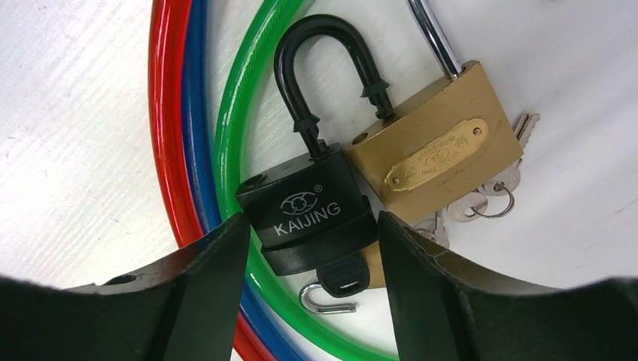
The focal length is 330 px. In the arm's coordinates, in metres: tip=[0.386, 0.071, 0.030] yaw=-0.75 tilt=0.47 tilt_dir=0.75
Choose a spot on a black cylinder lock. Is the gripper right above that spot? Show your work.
Black cylinder lock: at (304, 203)
Going straight down, the gripper lands at: (313, 218)
Offset right in the picture: about -0.005 m
Offset up in the picture: about 0.009 m
Picture right, in the arm's axes = (cos(yaw), sin(yaw)) = (cos(-0.75), sin(-0.75)) = (0.732, -0.682)
Picture up, in the arm's axes = (-sin(yaw), cos(yaw)) = (0.682, 0.732)
Move = offset right * picture right + offset up * picture up = -0.005 * (0.732, -0.682) + 0.009 * (0.682, 0.732) = (0.002, 0.010) m
Target = tip + move = (0.386, 0.071) + (0.002, 0.010) = (0.388, 0.081) m
Length of the move = sqrt(0.002^2 + 0.010^2) = 0.010 m
Lined up (within 0.02 m)? 0.010 < 0.02, so yes
